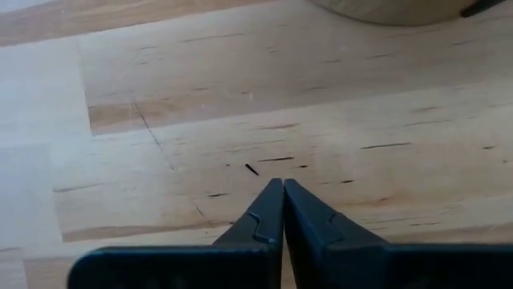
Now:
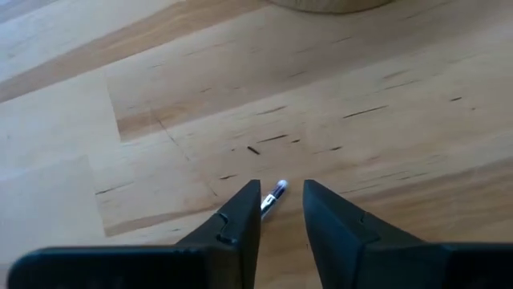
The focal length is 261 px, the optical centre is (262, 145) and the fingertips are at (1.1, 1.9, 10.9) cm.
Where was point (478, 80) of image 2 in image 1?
out of view
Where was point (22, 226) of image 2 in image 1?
out of view
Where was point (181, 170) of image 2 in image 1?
[162, 180]
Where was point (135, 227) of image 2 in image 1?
[102, 236]
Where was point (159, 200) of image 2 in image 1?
[130, 209]
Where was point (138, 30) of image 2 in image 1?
out of view
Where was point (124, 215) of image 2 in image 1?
[87, 221]
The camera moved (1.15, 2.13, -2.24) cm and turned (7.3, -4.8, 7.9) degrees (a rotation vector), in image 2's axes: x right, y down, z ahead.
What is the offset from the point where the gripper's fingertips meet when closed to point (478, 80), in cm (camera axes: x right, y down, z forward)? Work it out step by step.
In image 1: out of view, so can't triangulate
Depth ≈ 11.6 cm
Right of the camera = (x - centre x) · depth / focal length = (478 - 262) · 11.6 / 261 = 9.6 cm
Down from the camera = (y - centre y) · depth / focal length = (80 - 145) · 11.6 / 261 = -2.9 cm
Offset = (right, down, depth) - fingertips = (9.6, -2.9, 11.6) - (1.1, 1.9, 10.9) = (8.5, -4.8, 0.7) cm
Between the fingers? no
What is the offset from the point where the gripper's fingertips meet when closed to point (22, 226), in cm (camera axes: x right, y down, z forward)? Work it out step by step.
In image 1: out of view, so can't triangulate
Depth ≈ 14.7 cm
Right of the camera ≈ -13.7 cm
Down from the camera ≈ 4.6 cm
Offset = (right, down, depth) - fingertips = (-13.7, 4.6, 14.7) - (1.1, 1.9, 10.9) = (-14.8, 2.7, 3.8) cm
Between the fingers? no
